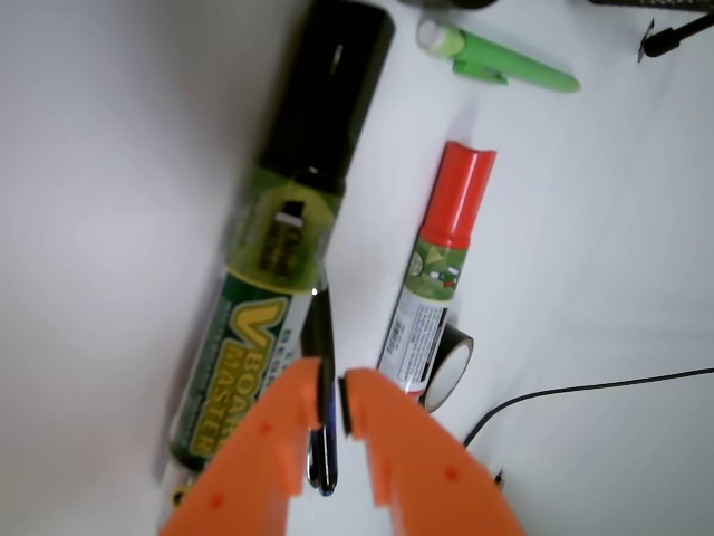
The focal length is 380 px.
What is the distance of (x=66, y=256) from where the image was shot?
0.063 metres

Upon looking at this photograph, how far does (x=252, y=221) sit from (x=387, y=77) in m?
0.056

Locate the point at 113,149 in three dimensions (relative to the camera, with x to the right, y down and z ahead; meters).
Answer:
(-0.041, -0.020, 0.062)

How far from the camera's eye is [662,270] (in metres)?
0.500

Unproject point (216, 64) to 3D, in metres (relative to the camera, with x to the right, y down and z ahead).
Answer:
(-0.027, -0.038, 0.068)

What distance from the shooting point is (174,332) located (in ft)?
0.278

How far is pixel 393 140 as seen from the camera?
11.3 cm

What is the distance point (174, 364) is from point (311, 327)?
0.120 ft

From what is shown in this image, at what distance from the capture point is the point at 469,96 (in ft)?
0.441

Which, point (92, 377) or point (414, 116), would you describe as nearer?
point (92, 377)

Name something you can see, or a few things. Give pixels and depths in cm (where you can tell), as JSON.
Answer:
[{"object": "white table", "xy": [99, 168], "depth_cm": 6.1}, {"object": "black-capped marker", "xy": [285, 239], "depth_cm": 7.5}, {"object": "thin dark blue pen", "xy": [322, 424]}]

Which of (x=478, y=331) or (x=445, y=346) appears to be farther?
(x=478, y=331)

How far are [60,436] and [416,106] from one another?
119mm

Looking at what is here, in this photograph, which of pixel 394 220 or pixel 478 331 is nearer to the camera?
pixel 394 220

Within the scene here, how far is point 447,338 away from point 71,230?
16.0 centimetres

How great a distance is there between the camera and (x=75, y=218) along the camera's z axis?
6.2cm

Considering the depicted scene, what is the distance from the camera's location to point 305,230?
0.076 m

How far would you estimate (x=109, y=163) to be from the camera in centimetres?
6.2
